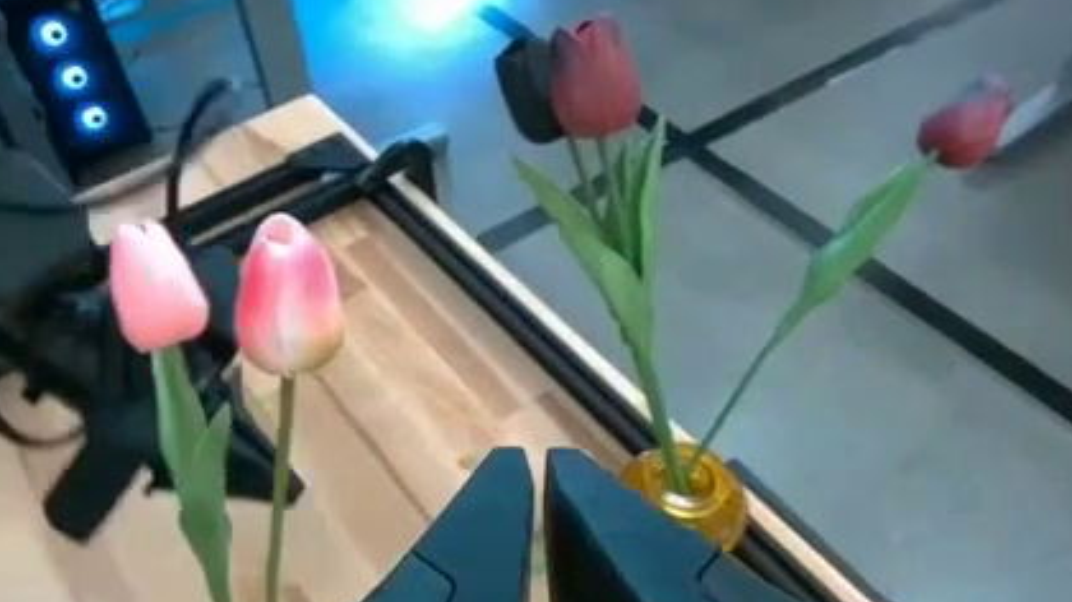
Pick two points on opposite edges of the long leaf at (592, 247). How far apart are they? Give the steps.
Physical size ≈ 8.4 cm
Edges: (549, 179), (649, 336)
Apparent size = √((649 − 549)² + (336 − 179)²) = 186 px
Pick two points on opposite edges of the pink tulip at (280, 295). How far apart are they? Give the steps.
Physical size ≈ 2.9 cm
Edges: (238, 295), (338, 295)
Apparent size = 338 − 238 = 100 px
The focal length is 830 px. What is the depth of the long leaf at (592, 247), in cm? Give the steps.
Distance = focal length × physical size ÷ apparent size = 830 × 8.4 ÷ 186 = 37.5 cm
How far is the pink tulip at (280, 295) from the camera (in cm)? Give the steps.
Distance = focal length × physical size ÷ apparent size = 830 × 2.9 ÷ 100 = 24.1 cm
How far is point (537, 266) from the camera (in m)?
1.86
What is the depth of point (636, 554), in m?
0.07
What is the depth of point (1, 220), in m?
0.34
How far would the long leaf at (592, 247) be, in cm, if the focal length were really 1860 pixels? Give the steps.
Distance = focal length × physical size ÷ apparent size = 1860 × 8.4 ÷ 186 = 84.0 cm
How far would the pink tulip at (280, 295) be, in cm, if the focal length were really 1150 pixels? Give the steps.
Distance = focal length × physical size ÷ apparent size = 1150 × 2.9 ÷ 100 = 33.4 cm
